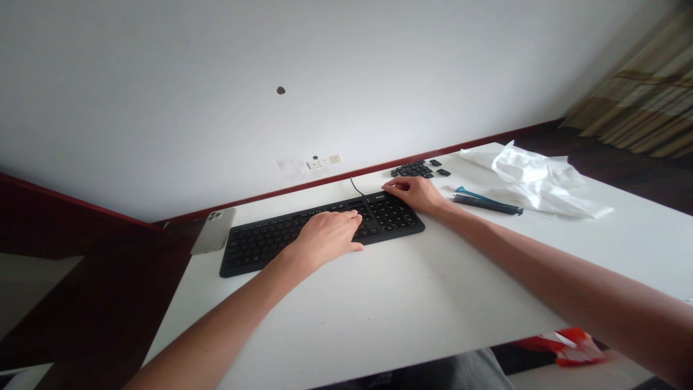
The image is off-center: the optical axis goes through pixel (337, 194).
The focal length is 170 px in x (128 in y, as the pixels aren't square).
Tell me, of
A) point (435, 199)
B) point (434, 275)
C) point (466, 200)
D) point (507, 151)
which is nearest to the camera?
point (434, 275)

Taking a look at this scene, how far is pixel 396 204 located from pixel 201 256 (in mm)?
480

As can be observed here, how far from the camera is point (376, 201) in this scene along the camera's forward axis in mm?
393

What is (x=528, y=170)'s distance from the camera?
0.371 m

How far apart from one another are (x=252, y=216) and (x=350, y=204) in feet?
0.870

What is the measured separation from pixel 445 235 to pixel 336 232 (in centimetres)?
20.7

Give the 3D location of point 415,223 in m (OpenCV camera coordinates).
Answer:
(0.158, 0.078, 0.338)

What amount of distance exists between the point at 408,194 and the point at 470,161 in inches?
10.05

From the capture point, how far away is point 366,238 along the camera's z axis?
0.330 metres

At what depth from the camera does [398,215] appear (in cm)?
35.9

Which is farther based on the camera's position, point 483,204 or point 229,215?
point 229,215

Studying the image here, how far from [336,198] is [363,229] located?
135 millimetres

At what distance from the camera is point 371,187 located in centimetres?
44.2

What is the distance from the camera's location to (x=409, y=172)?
0.465 metres

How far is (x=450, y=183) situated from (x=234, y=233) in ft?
1.789

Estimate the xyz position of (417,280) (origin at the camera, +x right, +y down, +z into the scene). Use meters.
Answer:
(0.128, 0.183, 0.268)

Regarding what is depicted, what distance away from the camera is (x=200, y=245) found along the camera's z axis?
41.5 cm

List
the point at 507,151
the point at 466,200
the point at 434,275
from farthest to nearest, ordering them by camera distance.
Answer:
the point at 507,151
the point at 466,200
the point at 434,275

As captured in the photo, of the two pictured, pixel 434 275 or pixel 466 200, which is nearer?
pixel 434 275

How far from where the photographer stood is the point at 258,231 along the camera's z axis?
391 mm

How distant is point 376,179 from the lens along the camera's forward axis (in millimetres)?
472

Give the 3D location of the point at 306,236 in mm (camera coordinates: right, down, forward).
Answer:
(-43, 79, 237)

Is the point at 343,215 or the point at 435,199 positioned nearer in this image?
the point at 343,215
